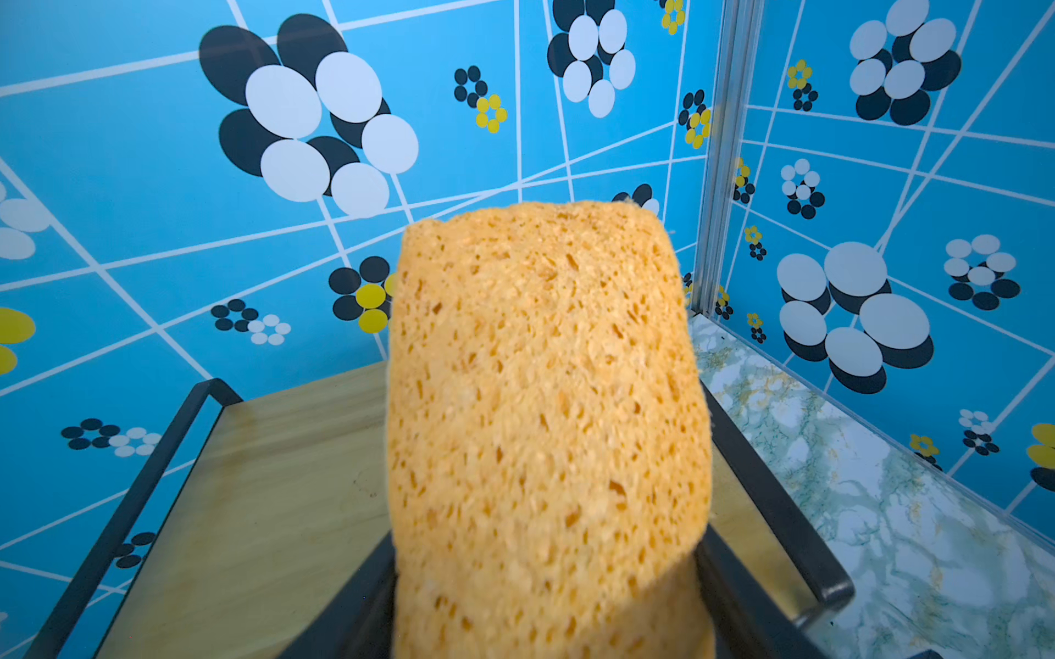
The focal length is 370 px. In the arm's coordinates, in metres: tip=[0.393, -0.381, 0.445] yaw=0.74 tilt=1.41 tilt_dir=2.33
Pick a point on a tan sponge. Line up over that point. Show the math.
Tan sponge: pixel (543, 400)
Spot straight below the gripper: (548, 519)
Error right in the picture: about 0.004 m
Error up in the picture: about -0.003 m
Picture right, in the arm's axes = (cos(yaw), sin(yaw)) = (cos(0.74), sin(0.74)) = (0.738, 0.674)
Picture up, in the arm's axes = (-sin(yaw), cos(yaw)) = (-0.674, 0.738)
Move = error right * picture right + error up * picture up = 0.004 * (0.738, 0.674) + (-0.003) * (-0.674, 0.738) = (0.005, 0.000) m
Goal = tip + move = (0.393, -0.381) + (0.005, 0.000) = (0.398, -0.381) m
Distance to move = sqrt(0.005^2 + 0.000^2) = 0.005 m
Lined up to begin with (within 0.02 m)? 0.005 < 0.02, so yes
